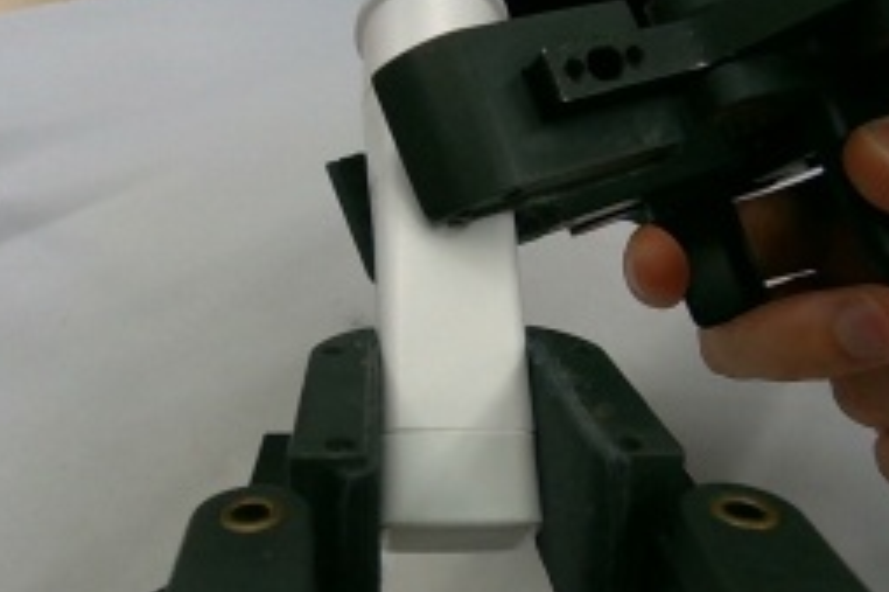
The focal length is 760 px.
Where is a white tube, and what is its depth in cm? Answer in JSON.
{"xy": [456, 404], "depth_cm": 8.7}
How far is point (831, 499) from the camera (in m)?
0.23
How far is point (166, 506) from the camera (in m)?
0.20
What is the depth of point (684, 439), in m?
0.24
